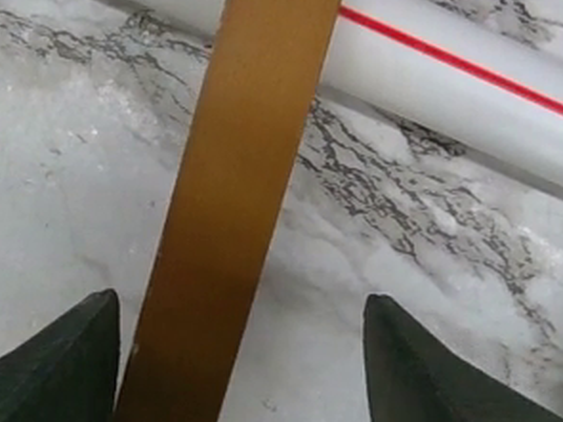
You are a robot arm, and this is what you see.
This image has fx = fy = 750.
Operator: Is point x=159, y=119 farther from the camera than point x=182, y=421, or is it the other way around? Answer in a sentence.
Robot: Point x=159, y=119 is farther.
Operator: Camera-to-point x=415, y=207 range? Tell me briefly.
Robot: Roughly 7.3 inches.
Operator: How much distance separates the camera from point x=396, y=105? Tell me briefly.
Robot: Depth: 6.5 inches.
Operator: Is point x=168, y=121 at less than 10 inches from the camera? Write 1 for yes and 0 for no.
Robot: 1
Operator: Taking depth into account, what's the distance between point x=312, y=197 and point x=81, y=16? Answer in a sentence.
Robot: I'd say 2.7 inches.
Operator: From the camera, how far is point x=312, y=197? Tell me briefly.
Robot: Close to 7.1 inches.
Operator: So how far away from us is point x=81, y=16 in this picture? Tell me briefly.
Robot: Around 6.8 inches.
